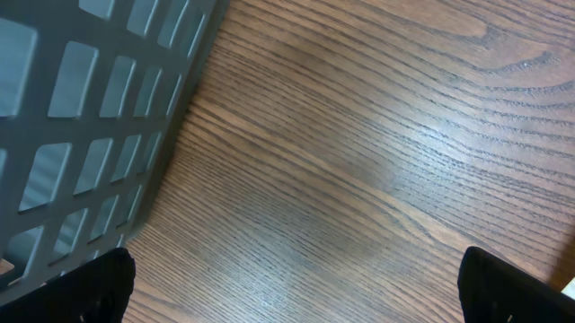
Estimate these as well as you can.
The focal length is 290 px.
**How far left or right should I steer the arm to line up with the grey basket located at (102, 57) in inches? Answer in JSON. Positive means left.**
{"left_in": 3.1}

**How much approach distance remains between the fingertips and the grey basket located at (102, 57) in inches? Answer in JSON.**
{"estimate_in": 2.3}

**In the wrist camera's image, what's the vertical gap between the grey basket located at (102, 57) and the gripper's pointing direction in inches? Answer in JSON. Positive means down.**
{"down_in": -2.3}

